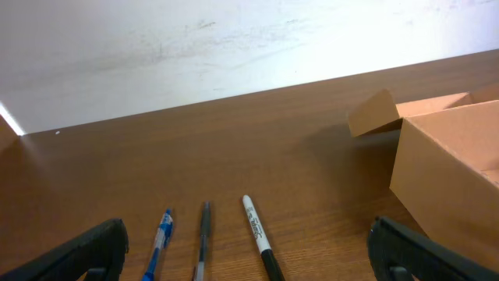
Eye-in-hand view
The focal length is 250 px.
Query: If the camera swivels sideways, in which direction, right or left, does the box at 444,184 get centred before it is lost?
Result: right
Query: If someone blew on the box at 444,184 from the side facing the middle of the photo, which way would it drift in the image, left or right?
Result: right
